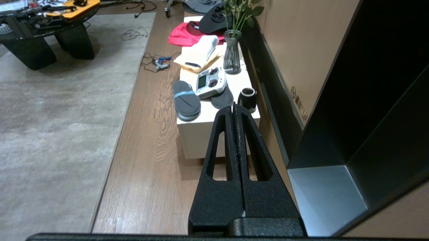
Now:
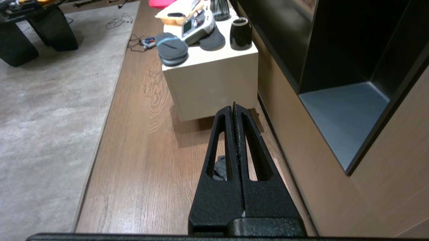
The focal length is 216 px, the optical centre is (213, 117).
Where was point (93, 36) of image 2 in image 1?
[109, 46]
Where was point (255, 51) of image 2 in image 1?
[258, 115]
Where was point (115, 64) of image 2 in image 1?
[128, 82]
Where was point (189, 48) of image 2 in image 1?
[201, 103]
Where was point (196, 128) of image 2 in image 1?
[198, 163]
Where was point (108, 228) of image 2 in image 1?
out of view
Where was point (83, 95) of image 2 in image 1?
[97, 111]
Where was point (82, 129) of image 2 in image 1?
[96, 148]
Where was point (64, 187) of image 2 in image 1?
[78, 205]
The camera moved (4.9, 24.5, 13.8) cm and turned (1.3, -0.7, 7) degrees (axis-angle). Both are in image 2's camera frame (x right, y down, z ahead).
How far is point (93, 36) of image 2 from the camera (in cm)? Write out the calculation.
In image 1: (109, 46)
Lens distortion: small
Without the rotation = (109, 46) rotated by (-1.3, 0.7, -7) degrees = (105, 65)
Shift in y = 65 − 36 = 29 px
Pixels from centre = 65 − 117 = -52 px
Depth = (focal length × move down − pixels from centre × move ahead) ÷ shift = (216 × 24.5 − (-52) × 13.8) ÷ 29 = (5292 − (-717.6)) ÷ 29 = 6009.6 ÷ 29 = 207.2 cm
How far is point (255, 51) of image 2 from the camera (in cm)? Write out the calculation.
In image 1: (258, 115)
Lens distortion: small
Without the rotation = (258, 115) rotated by (-1.3, 0.7, -7) degrees = (260, 114)
Shift in y = 114 − 51 = 63 px
Pixels from centre = 114 − 117 = -3 px
Depth = (focal length × move down − pixels from centre × move ahead) ÷ shift = (216 × 24.5 − (-3) × 13.8) ÷ 63 = (5292 − (-41.4)) ÷ 63 = 5333.4 ÷ 63 = 84.7 cm
